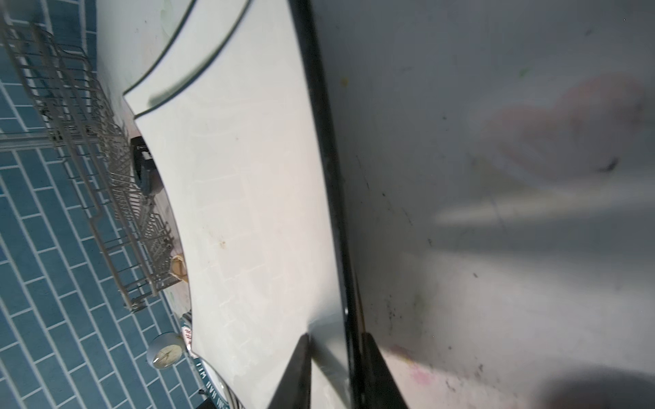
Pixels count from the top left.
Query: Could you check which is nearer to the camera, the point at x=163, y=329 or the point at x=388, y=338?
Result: point at x=388, y=338
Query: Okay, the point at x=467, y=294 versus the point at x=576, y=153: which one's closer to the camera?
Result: point at x=576, y=153
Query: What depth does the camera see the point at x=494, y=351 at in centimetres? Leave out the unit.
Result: 10.6
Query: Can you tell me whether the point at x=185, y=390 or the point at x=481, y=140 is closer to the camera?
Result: point at x=481, y=140
